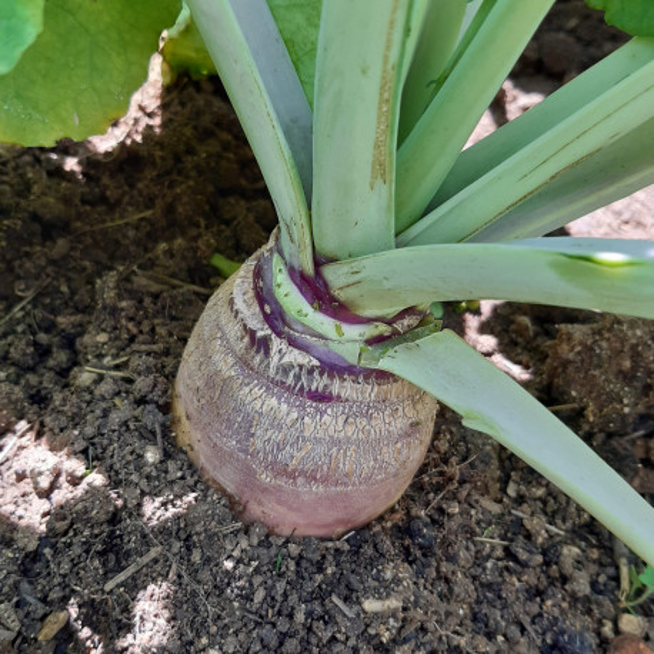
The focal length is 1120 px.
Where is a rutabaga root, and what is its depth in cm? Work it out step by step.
Location: (292, 421)
Endpoints: (186, 347), (397, 496)
Size in pixels = √((397 − 186)² + (496 − 347)²) = 258 px
True size ≈ 10.7 cm
Distance = focal length × true size / size in pixels = 1120 × 10.7 / 258 = 46.4 cm
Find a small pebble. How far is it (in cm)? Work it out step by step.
Location: (381, 604)
Endpoints: (361, 606), (400, 603)
Size in pixels = √((400 − 361)² + (606 − 603)²) = 39 px
True size ≈ 1.6 cm
Distance = focal length × true size / size in pixels = 1120 × 1.6 / 39 = 45.9 cm
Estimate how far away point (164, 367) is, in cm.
53.6
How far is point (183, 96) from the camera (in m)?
0.65
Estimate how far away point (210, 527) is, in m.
0.48
